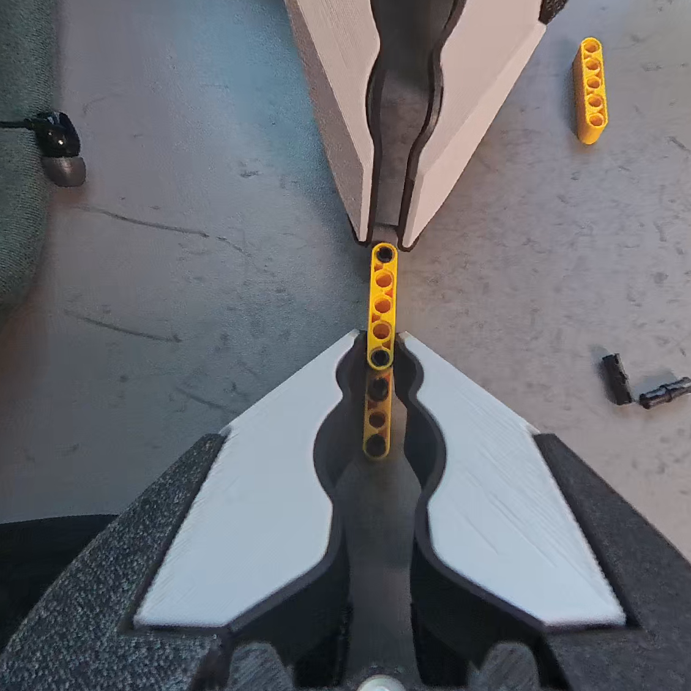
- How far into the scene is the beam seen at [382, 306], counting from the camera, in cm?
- 14.9 cm
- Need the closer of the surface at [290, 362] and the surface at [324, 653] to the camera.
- the surface at [324, 653]
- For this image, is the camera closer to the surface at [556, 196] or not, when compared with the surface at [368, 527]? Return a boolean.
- false
